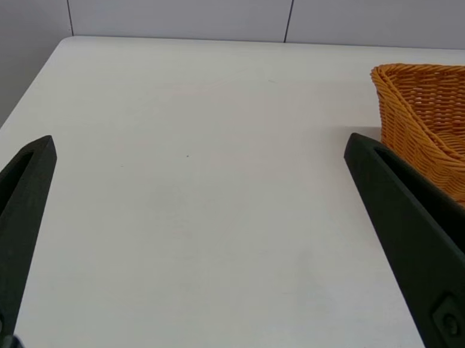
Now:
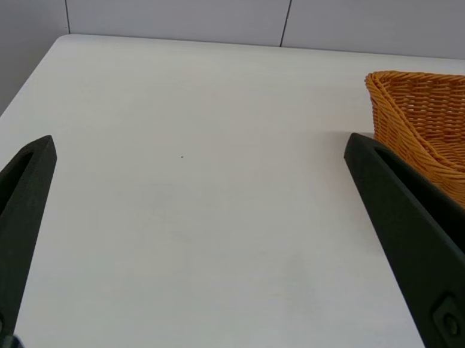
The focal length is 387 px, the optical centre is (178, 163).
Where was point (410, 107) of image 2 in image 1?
[418, 100]
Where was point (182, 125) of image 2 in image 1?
[186, 124]
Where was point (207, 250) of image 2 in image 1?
[213, 249]
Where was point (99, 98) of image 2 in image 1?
[102, 99]
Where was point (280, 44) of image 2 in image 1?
[284, 40]
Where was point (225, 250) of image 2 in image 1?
[230, 248]
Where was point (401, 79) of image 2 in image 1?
[407, 72]
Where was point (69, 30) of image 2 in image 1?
[73, 32]
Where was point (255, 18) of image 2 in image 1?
[258, 15]
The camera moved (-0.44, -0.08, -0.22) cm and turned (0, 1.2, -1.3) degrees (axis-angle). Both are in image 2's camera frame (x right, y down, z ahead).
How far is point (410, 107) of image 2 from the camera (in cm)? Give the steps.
In image 1: (418, 100)
Lens distortion: small
With the camera's turn undone = (418, 100) rotated by (0, -1.2, 1.3) degrees = (408, 106)
Disparity in x = 408 − 410 = -2 px, too small to triangulate
Depth ≈ 47.0 cm
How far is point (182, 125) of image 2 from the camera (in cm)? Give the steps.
In image 1: (186, 124)
Lens distortion: small
With the camera's turn undone = (186, 124) rotated by (0, -1.2, 1.3) degrees = (179, 124)
Disparity in x = 179 − 182 = -3 px, too small to triangulate
Depth ≈ 48.7 cm
